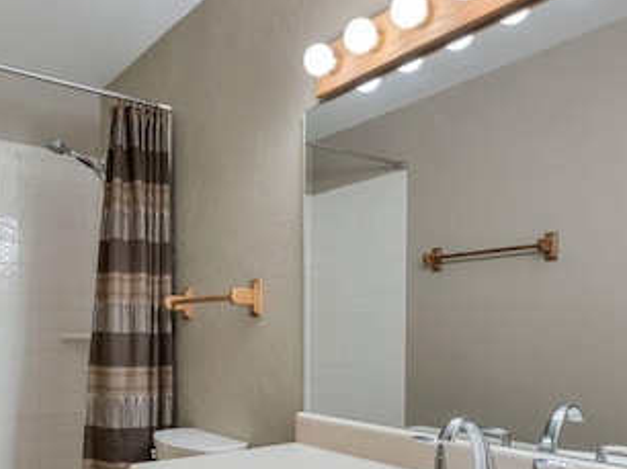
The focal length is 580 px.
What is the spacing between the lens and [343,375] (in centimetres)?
162

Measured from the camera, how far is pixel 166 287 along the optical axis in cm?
234

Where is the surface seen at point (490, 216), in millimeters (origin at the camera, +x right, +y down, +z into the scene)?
(387, -28, 1359)

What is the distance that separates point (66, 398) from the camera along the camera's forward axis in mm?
2824

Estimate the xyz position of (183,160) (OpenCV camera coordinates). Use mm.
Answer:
(-555, -291, 2435)

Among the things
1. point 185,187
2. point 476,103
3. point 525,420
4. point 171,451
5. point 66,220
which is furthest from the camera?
point 66,220

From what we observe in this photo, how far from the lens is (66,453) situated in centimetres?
275

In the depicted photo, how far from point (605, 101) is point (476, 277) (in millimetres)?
419

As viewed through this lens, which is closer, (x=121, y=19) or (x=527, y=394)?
(x=527, y=394)

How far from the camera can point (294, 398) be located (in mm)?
1756

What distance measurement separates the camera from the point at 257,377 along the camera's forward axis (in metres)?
1.90

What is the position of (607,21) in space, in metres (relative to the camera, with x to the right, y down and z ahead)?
(0.54, -0.39, 1.24)

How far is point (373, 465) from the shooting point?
54.6 inches

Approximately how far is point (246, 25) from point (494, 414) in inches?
61.2

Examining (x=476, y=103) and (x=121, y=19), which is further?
(x=121, y=19)

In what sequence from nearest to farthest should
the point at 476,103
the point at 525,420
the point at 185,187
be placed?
1. the point at 525,420
2. the point at 476,103
3. the point at 185,187

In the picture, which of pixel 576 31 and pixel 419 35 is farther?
pixel 419 35

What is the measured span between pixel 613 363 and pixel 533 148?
47 cm

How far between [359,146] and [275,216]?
400 mm

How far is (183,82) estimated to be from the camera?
8.05ft

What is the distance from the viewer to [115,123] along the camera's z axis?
238 cm

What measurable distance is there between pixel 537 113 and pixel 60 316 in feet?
8.14

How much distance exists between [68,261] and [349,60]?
1.97 m
